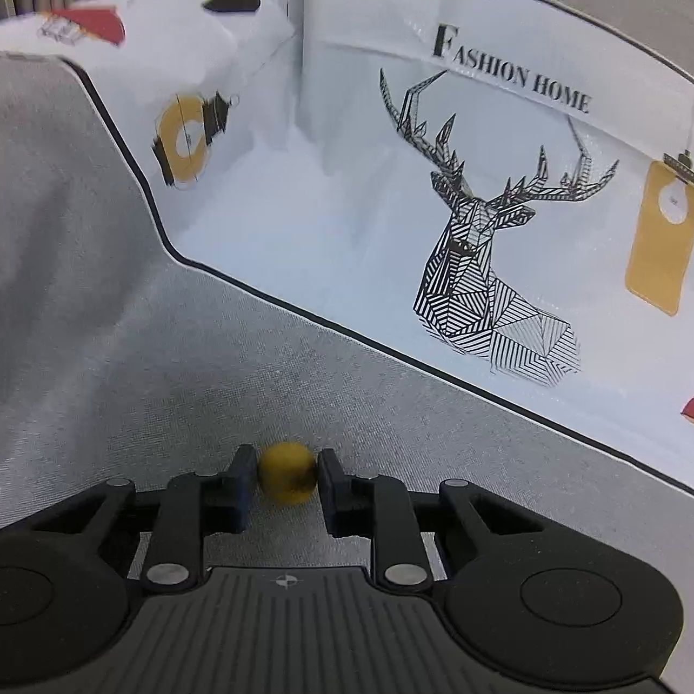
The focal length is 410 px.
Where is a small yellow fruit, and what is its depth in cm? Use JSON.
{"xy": [286, 464], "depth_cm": 14.2}
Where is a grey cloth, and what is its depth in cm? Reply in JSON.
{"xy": [40, 352], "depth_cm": 18.7}
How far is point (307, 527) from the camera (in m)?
0.171
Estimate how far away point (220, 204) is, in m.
0.266
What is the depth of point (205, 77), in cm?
20.2
